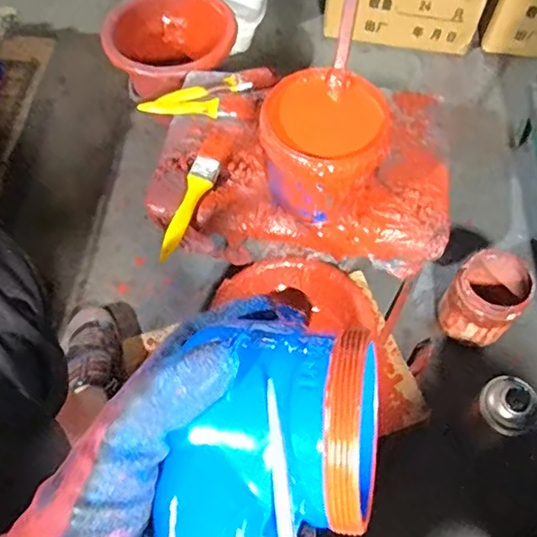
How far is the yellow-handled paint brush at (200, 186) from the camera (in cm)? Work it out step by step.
Edges: (225, 130), (159, 261)
Actual size parallel to the image plane ≈ 18.9 cm
Size in pixels = √((225 − 159)² + (261 − 130)²) = 147 px
Focal length ≈ 560 px
Distance = focal length × actual size / size in pixels = 560 × 18.9 / 147 = 72.0 cm
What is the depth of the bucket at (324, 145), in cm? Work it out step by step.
Edges: (314, 67), (314, 223)
Actual size parallel to the image plane ≈ 18.8 cm
Size in pixels = 223 − 67 = 156 px
Distance = focal length × actual size / size in pixels = 560 × 18.8 / 156 = 67.5 cm
